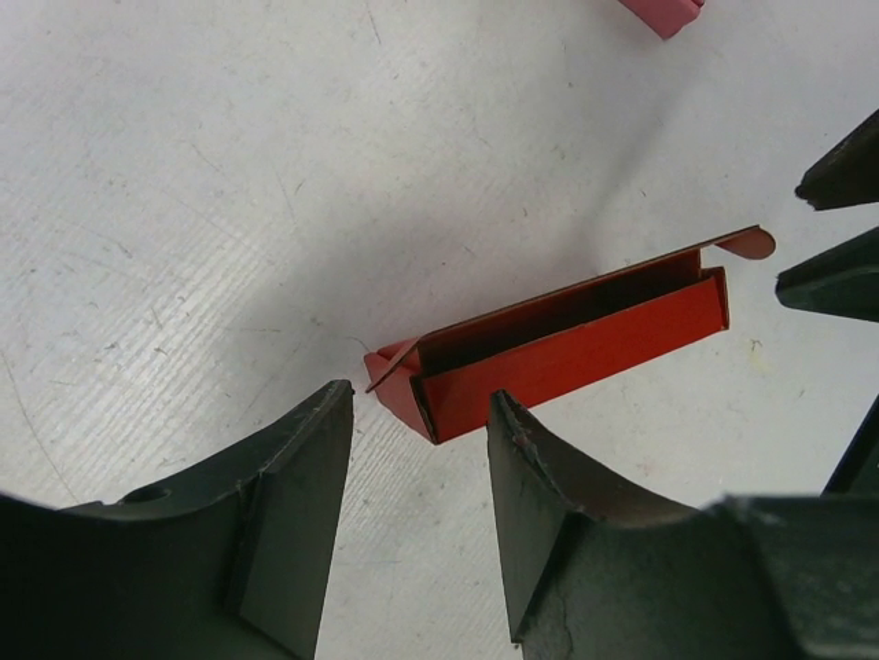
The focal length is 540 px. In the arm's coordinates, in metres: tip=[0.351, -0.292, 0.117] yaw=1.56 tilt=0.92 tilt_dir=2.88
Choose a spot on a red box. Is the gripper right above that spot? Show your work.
Red box: at (563, 340)
Going straight down, the gripper lands at: (365, 375)
Error right in the image ≈ 0.062 m
Error up in the image ≈ 0.016 m
Image right, in the arm's axes = (cos(yaw), sin(yaw)) = (cos(1.56), sin(1.56)) = (0.011, 1.000)
Image up, in the arm's axes = (-sin(yaw), cos(yaw)) = (-1.000, 0.011)
Move = error right · image right + error up · image up = 0.062 · (0.011, 1.000) + 0.016 · (-1.000, 0.011) = (-0.015, 0.062) m
Goal = tip + move = (0.351, -0.292) + (-0.015, 0.062) = (0.336, -0.230) m
Length of the move = √((-0.015)² + 0.062²) = 0.064 m
Lined up (within 0.02 m)? 0.064 ≥ 0.02, so no
